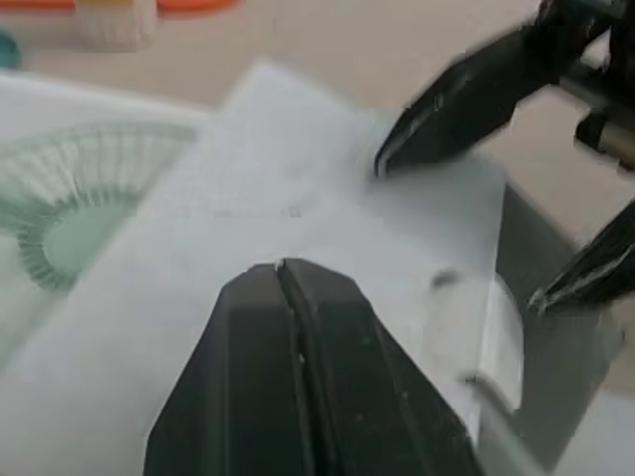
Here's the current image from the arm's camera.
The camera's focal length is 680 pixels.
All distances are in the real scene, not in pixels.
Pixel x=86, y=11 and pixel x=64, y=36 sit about 0.038 m from each other.
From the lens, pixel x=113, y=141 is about 0.201 m away.
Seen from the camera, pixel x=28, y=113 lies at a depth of 0.213 m.
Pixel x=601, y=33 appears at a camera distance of 0.196 m.
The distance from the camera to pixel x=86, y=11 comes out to 0.445 m.
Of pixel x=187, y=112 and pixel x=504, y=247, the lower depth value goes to pixel x=504, y=247.
